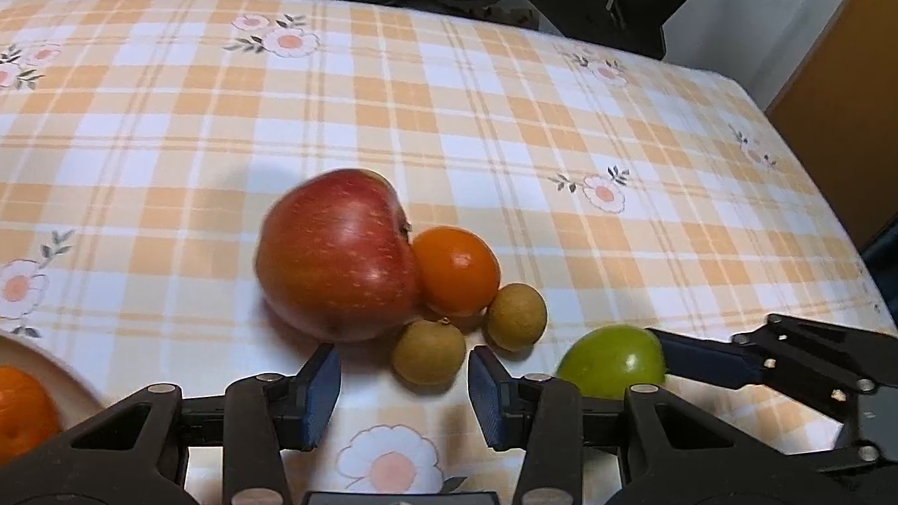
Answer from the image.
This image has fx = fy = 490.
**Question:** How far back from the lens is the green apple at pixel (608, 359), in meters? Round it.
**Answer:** About 0.16 meters

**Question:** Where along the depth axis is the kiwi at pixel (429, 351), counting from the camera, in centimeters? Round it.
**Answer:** About 18 centimeters

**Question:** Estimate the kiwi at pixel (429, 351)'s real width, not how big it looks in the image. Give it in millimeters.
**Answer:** About 26 millimeters

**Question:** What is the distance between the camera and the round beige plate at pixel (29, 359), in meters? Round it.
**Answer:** About 0.13 meters

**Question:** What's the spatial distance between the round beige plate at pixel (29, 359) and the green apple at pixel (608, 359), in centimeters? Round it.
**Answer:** About 21 centimeters

